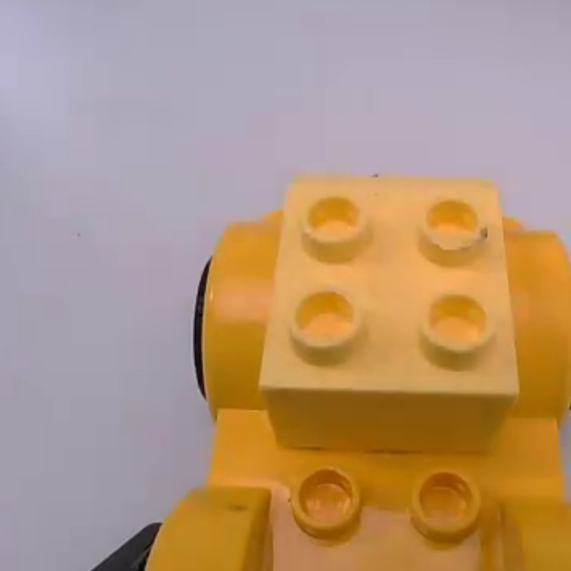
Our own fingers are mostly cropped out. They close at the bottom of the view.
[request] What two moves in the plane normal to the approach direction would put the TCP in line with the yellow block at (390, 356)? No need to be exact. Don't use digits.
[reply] right by zero centimetres; up by three centimetres
